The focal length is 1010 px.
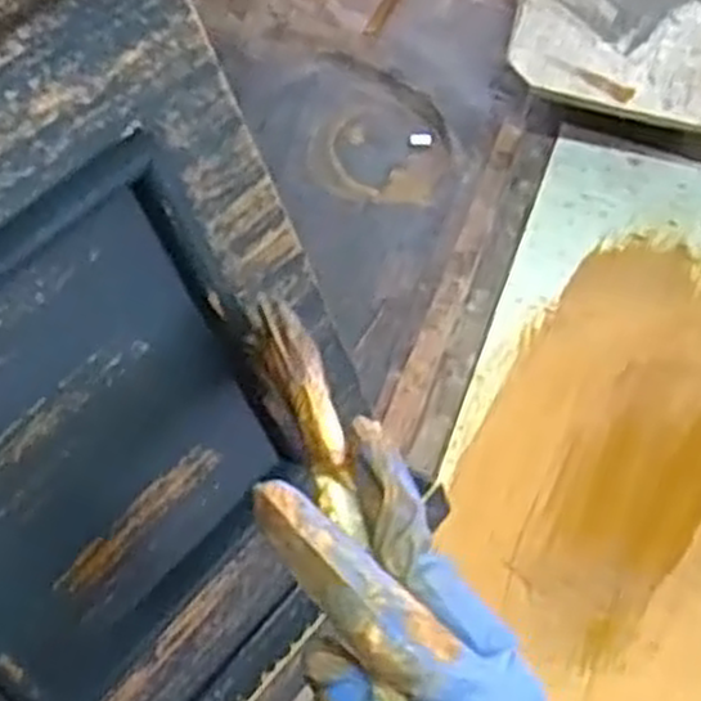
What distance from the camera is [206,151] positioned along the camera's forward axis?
29.9cm

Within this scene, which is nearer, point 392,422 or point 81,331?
point 81,331

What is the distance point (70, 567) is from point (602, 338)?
1.194 ft

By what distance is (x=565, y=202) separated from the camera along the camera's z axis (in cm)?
62.7

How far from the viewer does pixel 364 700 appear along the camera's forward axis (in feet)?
0.76

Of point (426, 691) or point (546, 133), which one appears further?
point (546, 133)

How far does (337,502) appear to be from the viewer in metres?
0.26

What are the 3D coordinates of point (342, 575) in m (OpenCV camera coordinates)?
(-0.002, 0.051, 0.231)

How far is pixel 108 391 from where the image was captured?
11.72 inches

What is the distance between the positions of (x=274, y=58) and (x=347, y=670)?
0.51m

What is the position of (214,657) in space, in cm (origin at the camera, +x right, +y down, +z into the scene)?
(-4.8, 10.8, 35.7)

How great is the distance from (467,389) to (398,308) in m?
0.06

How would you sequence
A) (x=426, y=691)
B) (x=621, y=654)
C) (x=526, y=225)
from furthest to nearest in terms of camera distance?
1. (x=526, y=225)
2. (x=621, y=654)
3. (x=426, y=691)

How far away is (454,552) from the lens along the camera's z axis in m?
0.52

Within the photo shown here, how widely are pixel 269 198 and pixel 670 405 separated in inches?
12.88

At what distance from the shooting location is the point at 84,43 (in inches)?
10.31

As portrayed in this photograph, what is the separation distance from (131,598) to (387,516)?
11.6 cm

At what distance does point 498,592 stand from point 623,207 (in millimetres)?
255

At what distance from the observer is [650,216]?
62.3 cm

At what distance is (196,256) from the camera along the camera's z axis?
299 millimetres

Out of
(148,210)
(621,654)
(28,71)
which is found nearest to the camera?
(28,71)

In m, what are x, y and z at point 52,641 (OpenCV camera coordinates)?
(-0.089, 0.087, 0.303)

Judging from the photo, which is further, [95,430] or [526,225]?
[526,225]
